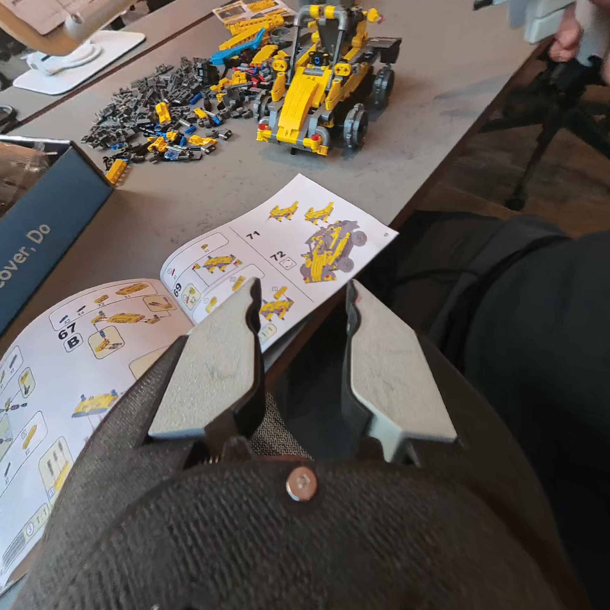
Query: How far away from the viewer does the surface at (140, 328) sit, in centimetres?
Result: 18.4 centimetres
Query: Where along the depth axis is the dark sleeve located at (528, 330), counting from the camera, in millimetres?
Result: 175 millimetres
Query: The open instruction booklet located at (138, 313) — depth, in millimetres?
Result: 192 millimetres
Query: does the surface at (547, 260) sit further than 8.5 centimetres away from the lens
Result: Yes
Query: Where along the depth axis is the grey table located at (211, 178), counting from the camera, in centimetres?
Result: 29.3 centimetres
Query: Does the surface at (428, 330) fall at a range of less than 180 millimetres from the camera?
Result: No
